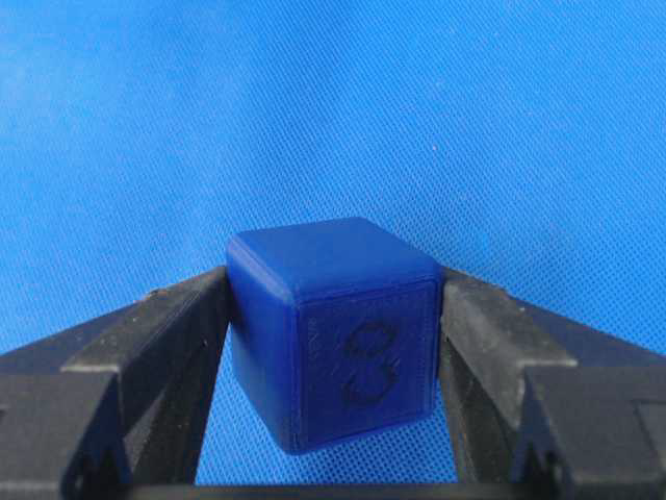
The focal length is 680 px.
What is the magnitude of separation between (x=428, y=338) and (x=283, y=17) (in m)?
0.131

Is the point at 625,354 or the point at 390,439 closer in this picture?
the point at 625,354

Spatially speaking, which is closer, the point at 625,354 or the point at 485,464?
the point at 625,354

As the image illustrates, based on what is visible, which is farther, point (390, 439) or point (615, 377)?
point (390, 439)

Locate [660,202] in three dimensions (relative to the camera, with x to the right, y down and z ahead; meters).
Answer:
(0.094, -0.016, 0.191)

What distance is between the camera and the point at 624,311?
181 mm

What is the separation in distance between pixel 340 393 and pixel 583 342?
0.049 metres

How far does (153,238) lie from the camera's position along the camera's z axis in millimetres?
197

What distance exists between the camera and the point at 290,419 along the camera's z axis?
0.129 metres

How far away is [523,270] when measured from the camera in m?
0.187

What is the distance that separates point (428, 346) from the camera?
135 millimetres

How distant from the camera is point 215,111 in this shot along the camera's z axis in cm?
20.9

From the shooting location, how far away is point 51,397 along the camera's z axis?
3.23 inches

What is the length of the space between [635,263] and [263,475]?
0.115m

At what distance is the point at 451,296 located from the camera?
0.128 meters

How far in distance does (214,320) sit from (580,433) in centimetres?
8.2

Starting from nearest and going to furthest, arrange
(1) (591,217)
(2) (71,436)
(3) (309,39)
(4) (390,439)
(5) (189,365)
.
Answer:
(2) (71,436), (5) (189,365), (4) (390,439), (1) (591,217), (3) (309,39)

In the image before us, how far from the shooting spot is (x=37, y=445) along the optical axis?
77 mm

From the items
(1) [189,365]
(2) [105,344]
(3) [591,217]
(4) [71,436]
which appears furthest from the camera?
(3) [591,217]

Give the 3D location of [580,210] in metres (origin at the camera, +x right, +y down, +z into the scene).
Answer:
(0.071, -0.013, 0.192)

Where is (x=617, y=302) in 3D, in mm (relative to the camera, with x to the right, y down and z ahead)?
(78, 12, 182)

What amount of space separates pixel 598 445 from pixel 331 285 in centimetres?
5.8
